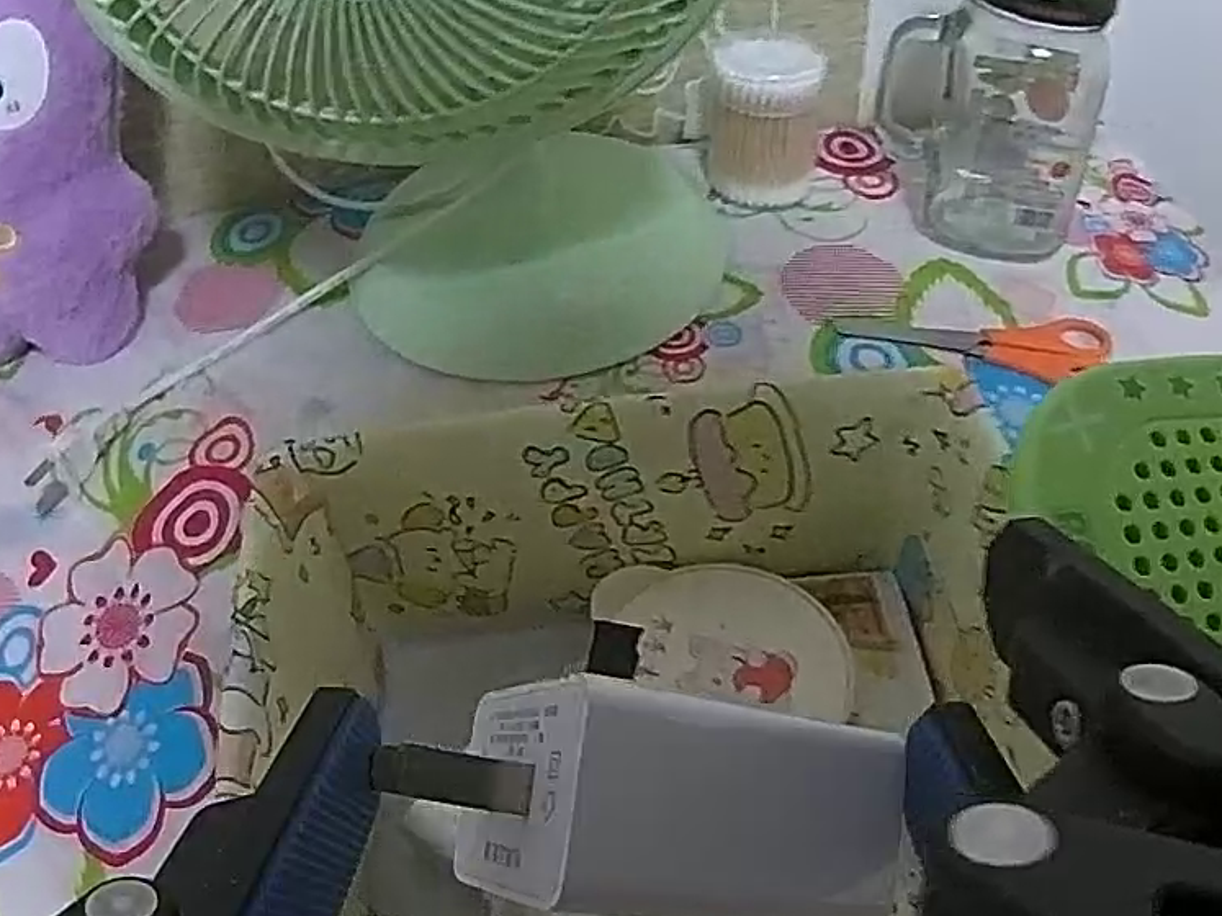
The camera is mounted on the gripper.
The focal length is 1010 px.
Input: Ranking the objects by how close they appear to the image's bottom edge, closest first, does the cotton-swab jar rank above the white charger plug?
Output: no
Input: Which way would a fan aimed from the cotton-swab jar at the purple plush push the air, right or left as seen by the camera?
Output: left
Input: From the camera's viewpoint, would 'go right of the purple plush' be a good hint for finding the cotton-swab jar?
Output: yes
